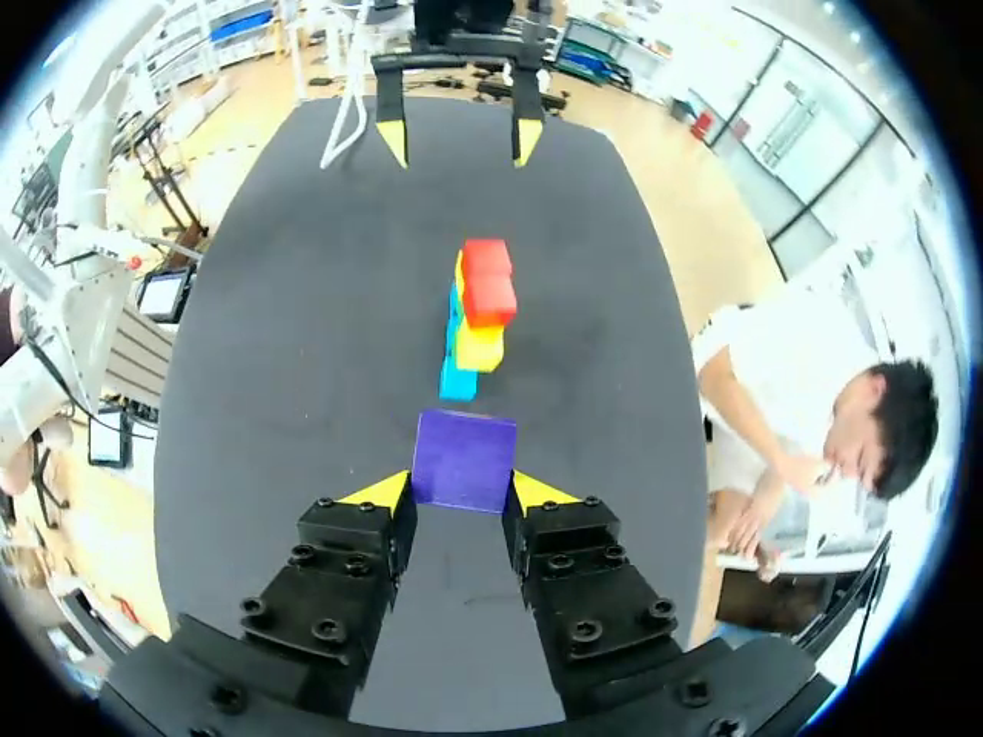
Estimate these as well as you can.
Query: Of the statements the purple cube @ 464,458 is nearer or the red cubes is nearer, regarding closeness to the lens, which one is an error?
Result: the red cubes is nearer
Query: If the items were listed from top to bottom as they appear in the image, would the purple cube @ 464,458 come after the red cubes?
Result: yes
Query: When rendering a z-buffer whose values increase with distance from the camera, which has the smaller value, the purple cube @ 464,458 or the red cubes?
Result: the purple cube
